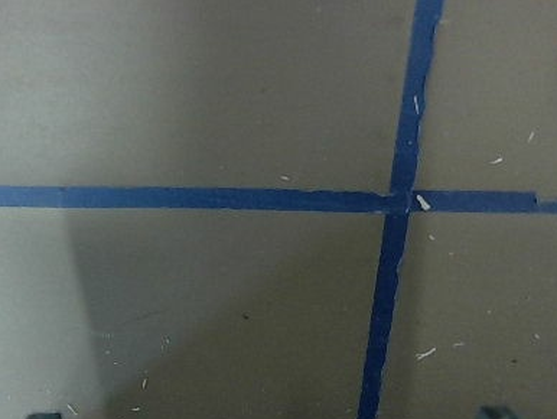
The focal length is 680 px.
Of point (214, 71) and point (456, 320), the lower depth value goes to point (214, 71).
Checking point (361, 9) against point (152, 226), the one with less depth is point (361, 9).
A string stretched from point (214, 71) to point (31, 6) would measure 7.1 cm.
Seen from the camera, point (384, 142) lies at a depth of 27.2 cm.
